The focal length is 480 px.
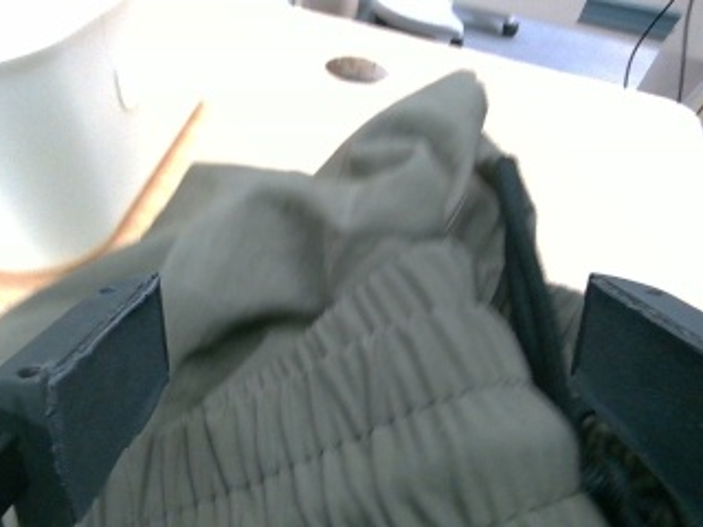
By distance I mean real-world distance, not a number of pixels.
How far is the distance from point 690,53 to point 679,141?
3.810ft

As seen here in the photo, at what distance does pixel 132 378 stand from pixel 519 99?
0.350 meters

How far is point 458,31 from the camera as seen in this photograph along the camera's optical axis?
1.808 m

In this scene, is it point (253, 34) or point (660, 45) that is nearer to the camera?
point (253, 34)

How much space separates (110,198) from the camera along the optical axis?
197 millimetres

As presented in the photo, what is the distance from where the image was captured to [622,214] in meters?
0.275

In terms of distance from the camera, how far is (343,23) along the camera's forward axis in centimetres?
41.7

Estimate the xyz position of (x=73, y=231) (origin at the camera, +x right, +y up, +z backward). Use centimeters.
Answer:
(-11.3, 1.3, -18.8)

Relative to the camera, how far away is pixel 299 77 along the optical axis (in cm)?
33.9

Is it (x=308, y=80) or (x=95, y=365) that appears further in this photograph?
(x=308, y=80)

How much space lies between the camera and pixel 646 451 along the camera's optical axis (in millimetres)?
75

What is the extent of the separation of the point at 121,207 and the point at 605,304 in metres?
0.198

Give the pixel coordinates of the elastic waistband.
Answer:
[346, 429]

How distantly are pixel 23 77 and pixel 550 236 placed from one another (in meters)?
0.238

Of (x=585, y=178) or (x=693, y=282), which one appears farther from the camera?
(x=585, y=178)

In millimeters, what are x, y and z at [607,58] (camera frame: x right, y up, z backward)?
(1034, 833, -1976)

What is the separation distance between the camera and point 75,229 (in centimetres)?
18.7

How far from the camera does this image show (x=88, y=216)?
18.8 centimetres
